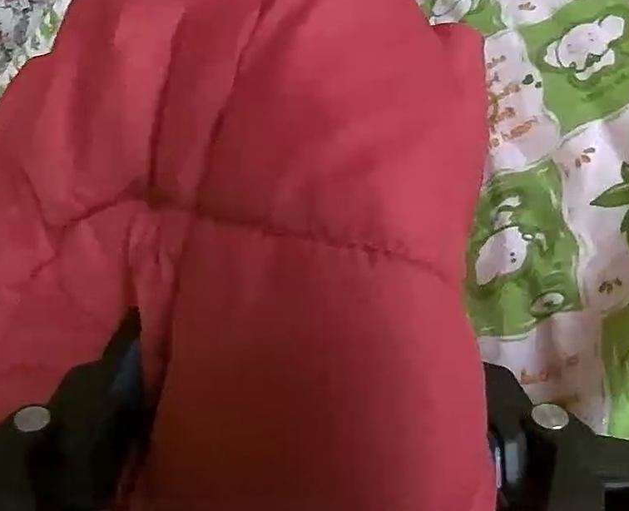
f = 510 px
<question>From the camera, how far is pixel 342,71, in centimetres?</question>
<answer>9.8 cm</answer>
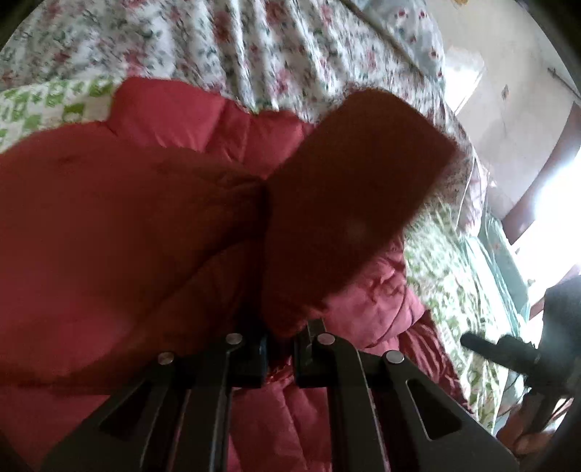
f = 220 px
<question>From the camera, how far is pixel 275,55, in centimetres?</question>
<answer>26.0 cm</answer>
